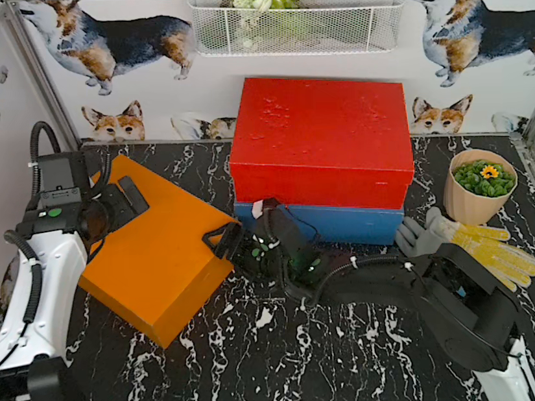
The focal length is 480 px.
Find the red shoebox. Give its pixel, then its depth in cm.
(351, 139), 93.2 cm
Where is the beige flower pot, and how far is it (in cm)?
(480, 183), 99.3 cm
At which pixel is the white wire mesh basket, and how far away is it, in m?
(342, 10), 0.857 m
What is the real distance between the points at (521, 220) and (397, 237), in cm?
29.4
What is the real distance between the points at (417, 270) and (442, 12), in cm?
65.8
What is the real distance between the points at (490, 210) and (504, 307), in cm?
47.2
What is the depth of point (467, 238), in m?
1.019
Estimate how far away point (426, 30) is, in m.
1.066
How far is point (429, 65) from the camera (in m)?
1.131
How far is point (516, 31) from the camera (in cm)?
105.9
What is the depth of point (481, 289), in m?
0.568
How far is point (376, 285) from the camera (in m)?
0.623
